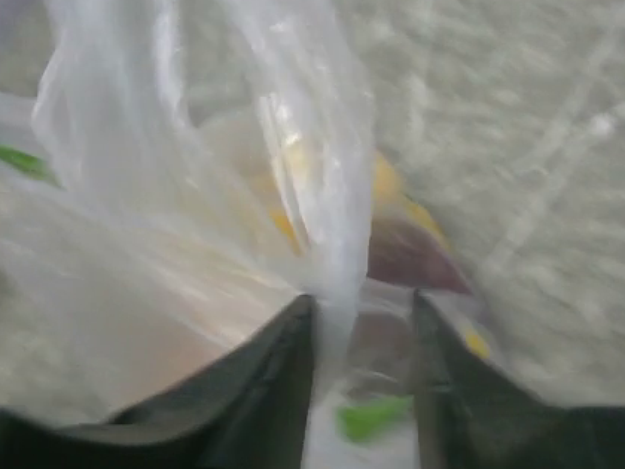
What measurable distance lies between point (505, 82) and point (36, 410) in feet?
1.496

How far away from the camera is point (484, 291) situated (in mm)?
383

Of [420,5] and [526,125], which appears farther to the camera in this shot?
[420,5]

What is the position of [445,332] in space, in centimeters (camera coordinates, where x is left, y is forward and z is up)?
(-2.6, 11.2, -1.9)

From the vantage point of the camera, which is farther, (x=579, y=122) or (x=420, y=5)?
(x=420, y=5)

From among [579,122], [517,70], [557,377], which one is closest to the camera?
[557,377]

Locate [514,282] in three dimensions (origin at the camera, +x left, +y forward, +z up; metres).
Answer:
(-0.134, 0.377, -0.032)

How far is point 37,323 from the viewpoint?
1.752 feet

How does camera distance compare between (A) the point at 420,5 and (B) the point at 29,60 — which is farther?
(B) the point at 29,60

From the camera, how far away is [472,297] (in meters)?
0.384

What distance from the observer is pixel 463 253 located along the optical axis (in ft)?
1.313

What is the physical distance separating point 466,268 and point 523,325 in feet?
0.183

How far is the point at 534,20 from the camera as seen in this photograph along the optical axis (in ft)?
1.516

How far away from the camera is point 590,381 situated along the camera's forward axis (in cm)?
33.1

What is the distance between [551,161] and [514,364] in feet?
0.489

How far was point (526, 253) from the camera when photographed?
1.252 feet

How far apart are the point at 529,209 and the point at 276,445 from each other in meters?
0.343

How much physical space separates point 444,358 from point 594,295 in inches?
11.71

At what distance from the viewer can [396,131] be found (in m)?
0.469

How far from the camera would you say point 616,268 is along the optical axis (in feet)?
1.156

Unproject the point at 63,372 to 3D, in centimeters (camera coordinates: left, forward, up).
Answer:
(20.1, 49.9, -11.3)

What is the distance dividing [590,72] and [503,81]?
0.065 m

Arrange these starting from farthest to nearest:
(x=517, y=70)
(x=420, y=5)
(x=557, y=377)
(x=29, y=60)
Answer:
(x=29, y=60), (x=420, y=5), (x=517, y=70), (x=557, y=377)
